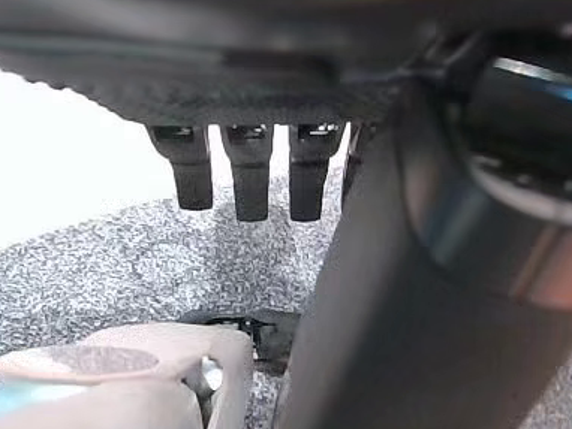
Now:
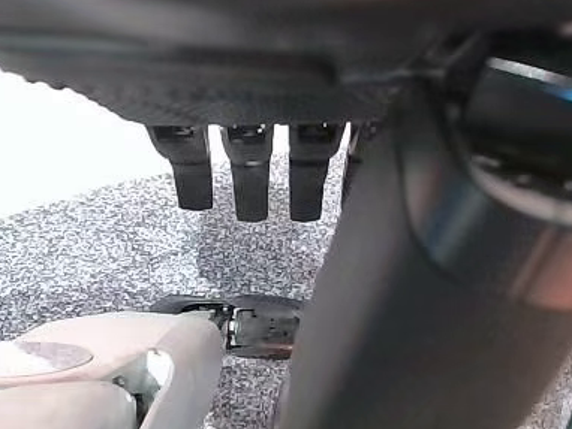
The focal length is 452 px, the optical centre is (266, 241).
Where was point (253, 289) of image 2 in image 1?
[273, 302]
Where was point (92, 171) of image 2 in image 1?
[118, 192]
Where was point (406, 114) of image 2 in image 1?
on the gripper
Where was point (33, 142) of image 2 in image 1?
[63, 166]
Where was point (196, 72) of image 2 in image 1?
on the gripper
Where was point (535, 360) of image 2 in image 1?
on the gripper
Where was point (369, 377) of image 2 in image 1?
on the gripper
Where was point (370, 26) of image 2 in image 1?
on the gripper
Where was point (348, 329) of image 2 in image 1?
on the gripper
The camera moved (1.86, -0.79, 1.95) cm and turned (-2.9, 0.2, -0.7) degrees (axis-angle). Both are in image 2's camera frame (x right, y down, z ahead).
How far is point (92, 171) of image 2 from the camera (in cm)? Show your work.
Same point in image 1: (118, 192)
Lens distortion: small
Without the rotation = (118, 192) rotated by (2.9, -0.2, 0.7) degrees = (116, 167)
Shift in x = 116 − 92 = 24 px
Pixels from centre = 116 − 266 = -150 px
Depth = (focal length × move right − pixels from centre × move ahead) / shift = (452 × 1.86 − (-150) × 1.95) / 24 = (840.72 − (-292.5)) / 24 = 1133.22 / 24 = 47.2 cm
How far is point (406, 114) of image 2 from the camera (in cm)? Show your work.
Same point in image 1: it moves with the camera, so can't triangulate
Estimated depth ≈ 5.7 cm
